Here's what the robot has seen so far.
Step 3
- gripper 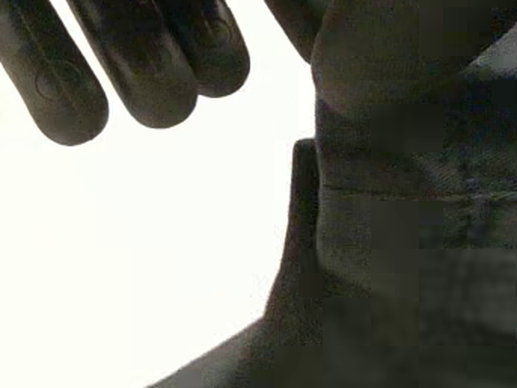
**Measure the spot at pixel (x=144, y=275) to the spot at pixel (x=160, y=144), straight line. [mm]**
207 millimetres

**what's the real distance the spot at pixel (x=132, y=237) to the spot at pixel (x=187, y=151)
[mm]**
117 millimetres

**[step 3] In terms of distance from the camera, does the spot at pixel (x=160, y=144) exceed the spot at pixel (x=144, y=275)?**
yep

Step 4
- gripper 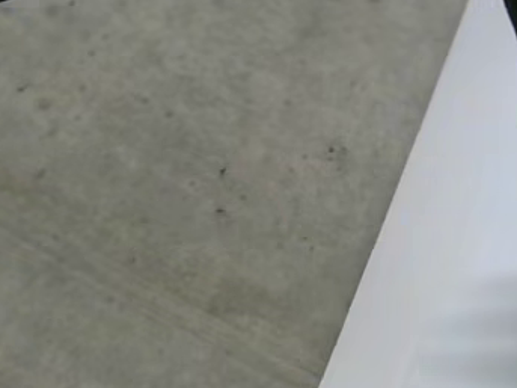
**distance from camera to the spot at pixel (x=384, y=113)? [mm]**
644 millimetres

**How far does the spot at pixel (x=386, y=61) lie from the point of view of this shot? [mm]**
661 millimetres

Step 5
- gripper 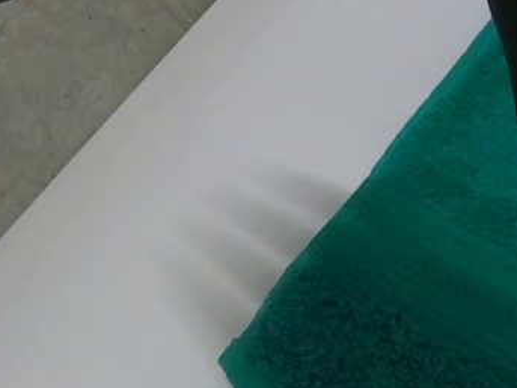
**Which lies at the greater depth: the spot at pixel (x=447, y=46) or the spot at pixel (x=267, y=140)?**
the spot at pixel (x=267, y=140)

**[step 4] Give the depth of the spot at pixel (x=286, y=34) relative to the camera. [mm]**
642 millimetres

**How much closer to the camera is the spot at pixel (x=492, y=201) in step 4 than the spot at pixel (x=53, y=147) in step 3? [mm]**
149 millimetres

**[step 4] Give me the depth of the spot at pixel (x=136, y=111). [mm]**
582 millimetres

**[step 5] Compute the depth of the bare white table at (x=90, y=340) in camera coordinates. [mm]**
355 millimetres

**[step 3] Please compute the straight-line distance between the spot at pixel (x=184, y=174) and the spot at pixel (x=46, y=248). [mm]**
161 millimetres

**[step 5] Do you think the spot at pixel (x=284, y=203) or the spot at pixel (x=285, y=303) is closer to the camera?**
the spot at pixel (x=285, y=303)

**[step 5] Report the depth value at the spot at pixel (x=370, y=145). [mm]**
303 millimetres

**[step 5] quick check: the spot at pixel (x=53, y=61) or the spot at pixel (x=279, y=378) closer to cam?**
the spot at pixel (x=279, y=378)

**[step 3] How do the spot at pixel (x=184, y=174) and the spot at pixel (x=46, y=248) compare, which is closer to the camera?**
the spot at pixel (x=46, y=248)

